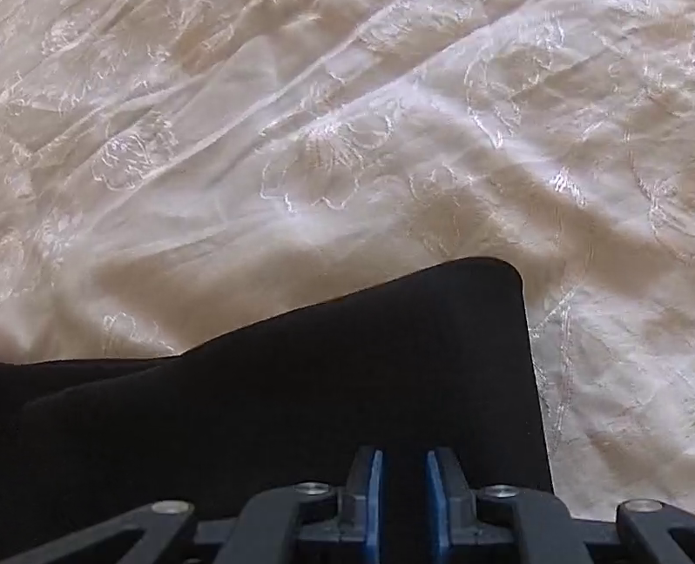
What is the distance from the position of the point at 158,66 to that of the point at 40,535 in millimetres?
277

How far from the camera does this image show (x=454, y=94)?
0.880 feet

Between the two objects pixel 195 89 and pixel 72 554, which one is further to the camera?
pixel 195 89

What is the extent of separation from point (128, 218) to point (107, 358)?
0.079 metres

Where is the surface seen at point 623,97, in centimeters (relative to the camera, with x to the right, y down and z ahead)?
(10.9, -7.5, 23.5)

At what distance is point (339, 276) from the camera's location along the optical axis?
0.246 metres

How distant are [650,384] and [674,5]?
0.173 meters

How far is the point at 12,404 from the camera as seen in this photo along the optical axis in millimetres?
273

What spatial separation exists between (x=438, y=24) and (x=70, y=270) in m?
0.221

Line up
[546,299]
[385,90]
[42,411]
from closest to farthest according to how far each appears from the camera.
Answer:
[546,299], [42,411], [385,90]

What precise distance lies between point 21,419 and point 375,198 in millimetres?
186

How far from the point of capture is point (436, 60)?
282 millimetres

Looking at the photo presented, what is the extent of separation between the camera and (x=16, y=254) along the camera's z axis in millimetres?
345

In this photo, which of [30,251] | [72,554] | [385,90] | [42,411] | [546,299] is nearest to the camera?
[72,554]

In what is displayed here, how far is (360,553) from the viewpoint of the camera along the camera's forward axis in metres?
0.089

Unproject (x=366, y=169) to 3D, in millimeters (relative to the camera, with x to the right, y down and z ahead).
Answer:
(8, -47, 267)

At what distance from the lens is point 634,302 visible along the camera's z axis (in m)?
0.202

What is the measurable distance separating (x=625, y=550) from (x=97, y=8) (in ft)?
1.626

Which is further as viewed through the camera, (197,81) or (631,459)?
(197,81)

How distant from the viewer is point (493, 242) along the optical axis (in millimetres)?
231

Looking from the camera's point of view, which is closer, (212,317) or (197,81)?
(212,317)

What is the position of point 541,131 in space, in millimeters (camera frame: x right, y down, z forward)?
(76, -60, 244)

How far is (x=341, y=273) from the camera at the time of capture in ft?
0.807
